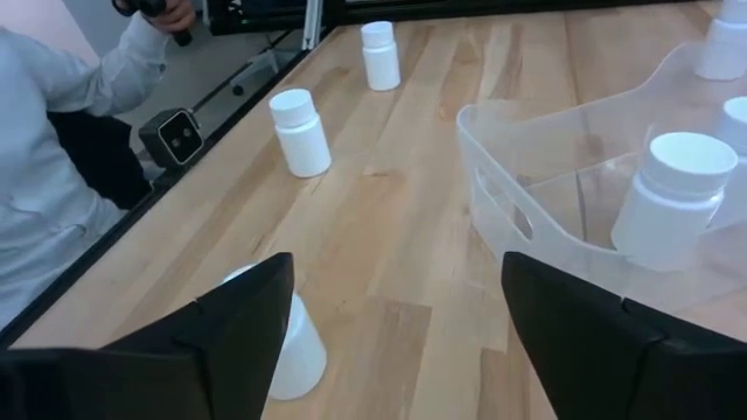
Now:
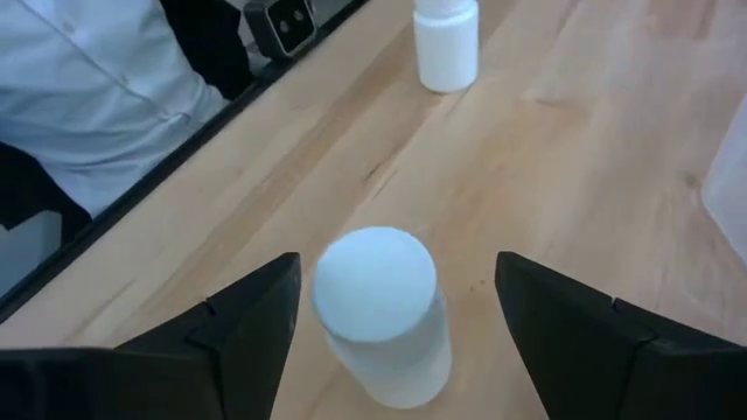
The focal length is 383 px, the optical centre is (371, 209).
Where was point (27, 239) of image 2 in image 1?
out of view
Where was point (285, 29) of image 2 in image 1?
[176, 144]
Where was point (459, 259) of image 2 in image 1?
[326, 291]
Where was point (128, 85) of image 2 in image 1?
[15, 203]
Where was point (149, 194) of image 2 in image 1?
[62, 297]
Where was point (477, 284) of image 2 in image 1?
[340, 304]
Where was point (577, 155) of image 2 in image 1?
[400, 206]
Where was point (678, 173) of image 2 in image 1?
[460, 207]
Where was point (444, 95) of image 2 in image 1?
[309, 178]
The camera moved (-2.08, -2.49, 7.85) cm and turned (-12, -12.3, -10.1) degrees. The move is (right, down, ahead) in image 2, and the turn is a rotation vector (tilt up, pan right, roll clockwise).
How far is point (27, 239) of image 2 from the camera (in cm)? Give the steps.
Same point in image 1: out of view, so can't triangulate
Depth ~ 63.9 cm
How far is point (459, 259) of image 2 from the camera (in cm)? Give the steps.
Same point in image 1: (326, 291)
Lens distortion: small
Corrected for the turn = (326, 291) rotated by (12, 12.3, 10.1) degrees = (402, 208)
Disparity in x = 402 - 459 = -57 px
Pixels from centre = 402 - 371 = 31 px
Depth = (focal length * move right - pixels from centre * move ahead) / disparity = (383 * (-2.08) - 31 * 7.85) / (-57) = (-796.64 - 243.35) / (-57) = -1039.99 / (-57) = 18.2 cm
